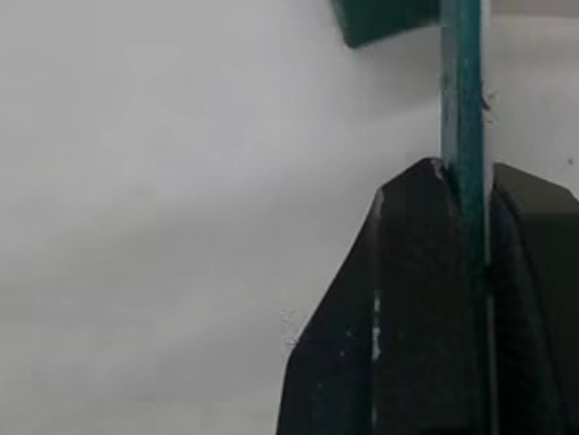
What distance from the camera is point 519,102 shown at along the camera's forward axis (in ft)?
0.360

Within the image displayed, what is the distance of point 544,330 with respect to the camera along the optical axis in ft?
0.215

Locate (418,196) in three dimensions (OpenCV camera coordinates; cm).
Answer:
(1.4, -0.2, 8.0)

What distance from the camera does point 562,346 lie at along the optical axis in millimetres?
64

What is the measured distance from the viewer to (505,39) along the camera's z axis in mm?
112

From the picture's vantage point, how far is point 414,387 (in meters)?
0.062

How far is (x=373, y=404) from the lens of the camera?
62 millimetres

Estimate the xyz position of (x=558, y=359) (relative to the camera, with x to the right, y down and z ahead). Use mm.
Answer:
(22, 12, 63)

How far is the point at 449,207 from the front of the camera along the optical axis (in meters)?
0.077

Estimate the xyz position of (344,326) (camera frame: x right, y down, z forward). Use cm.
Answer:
(0.5, 0.9, 6.8)

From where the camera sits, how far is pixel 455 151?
3.68 inches

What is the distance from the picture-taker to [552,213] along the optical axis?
0.247 feet
